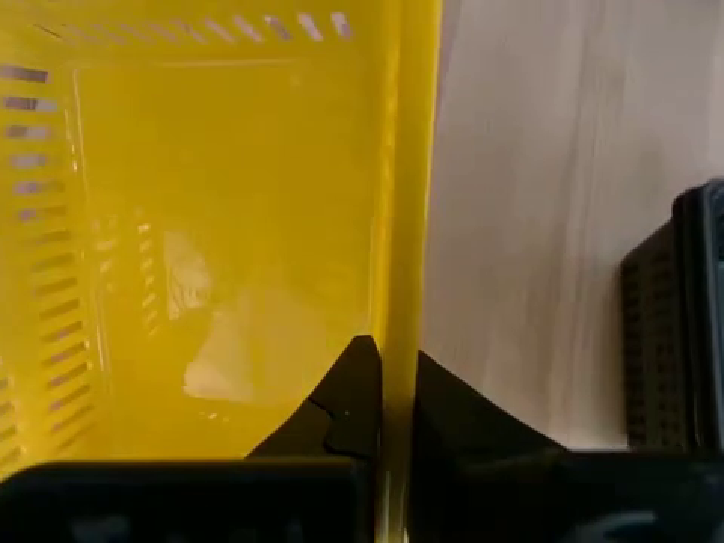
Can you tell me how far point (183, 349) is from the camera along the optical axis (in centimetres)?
19.6

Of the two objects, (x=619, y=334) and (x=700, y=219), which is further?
(x=619, y=334)

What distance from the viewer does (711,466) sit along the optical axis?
3.7 centimetres

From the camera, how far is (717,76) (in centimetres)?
26.3

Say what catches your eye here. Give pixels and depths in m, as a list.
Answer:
- black basket [717,326]: 0.167 m

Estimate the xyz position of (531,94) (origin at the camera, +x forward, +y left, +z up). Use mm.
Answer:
(245, -83, 87)

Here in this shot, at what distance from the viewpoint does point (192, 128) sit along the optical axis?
0.594 ft

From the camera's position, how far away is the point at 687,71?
0.26 m

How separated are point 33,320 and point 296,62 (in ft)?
0.44

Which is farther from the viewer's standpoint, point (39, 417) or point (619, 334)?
point (619, 334)

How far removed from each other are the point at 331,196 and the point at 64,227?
0.10 m

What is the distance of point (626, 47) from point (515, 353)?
0.561 ft

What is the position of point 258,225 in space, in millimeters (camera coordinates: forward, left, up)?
(186, 40, 18)

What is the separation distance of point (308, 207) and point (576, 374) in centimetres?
14.0

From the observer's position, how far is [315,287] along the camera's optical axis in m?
0.19

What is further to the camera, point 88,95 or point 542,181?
point 542,181

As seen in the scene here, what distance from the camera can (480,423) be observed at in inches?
2.65

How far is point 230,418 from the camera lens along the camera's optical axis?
0.20m
